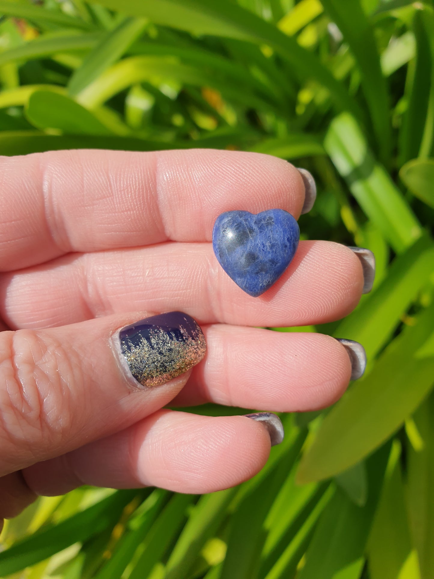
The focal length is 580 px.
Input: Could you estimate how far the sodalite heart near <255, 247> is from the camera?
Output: 107 mm
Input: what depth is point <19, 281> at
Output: 119 mm
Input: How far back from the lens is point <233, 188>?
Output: 111 mm
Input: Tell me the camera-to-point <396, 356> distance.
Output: 115 mm
